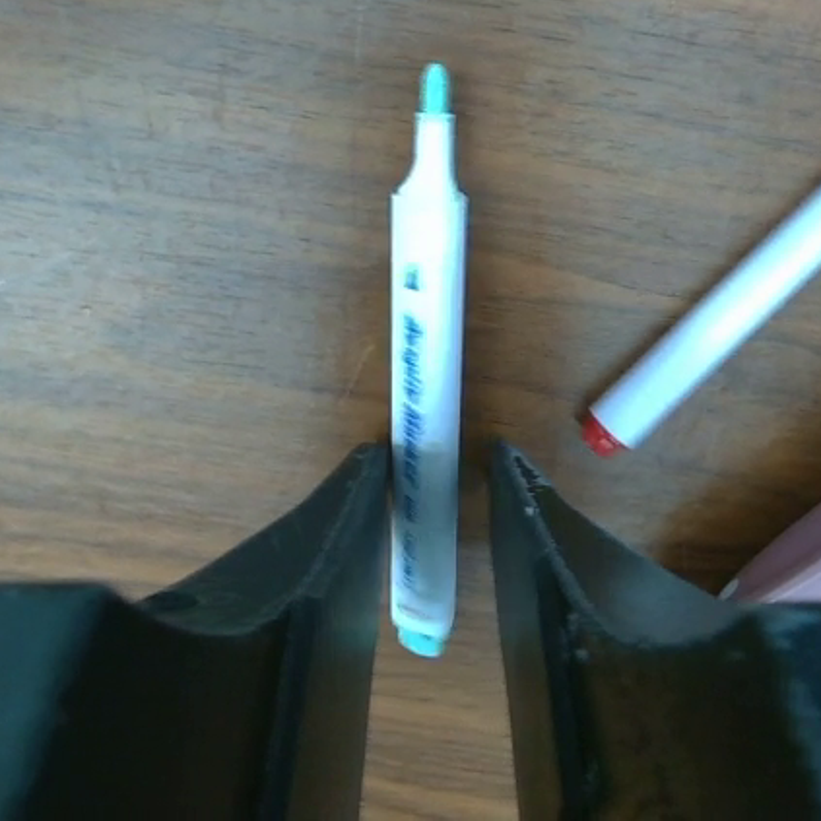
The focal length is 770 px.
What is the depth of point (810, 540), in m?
0.14
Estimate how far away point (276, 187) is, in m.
0.14
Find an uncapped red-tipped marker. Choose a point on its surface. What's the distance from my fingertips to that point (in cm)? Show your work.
Where the fingertips would meet: at (435, 459), depth ≈ 14.9 cm
Uncapped red-tipped marker: at (767, 276), depth ≈ 13.6 cm
Forward = object depth - fingertip depth = 13.6 - 14.9 = -1.3 cm
Right of the fingertips ≈ 6.0 cm
Down from the fingertips ≈ -3.4 cm
Straight-line distance = √(forward² + right² + down²) = √((-1.3)² + 6.0² + (-3.4)²) = 7.0 cm
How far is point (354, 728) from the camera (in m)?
0.10
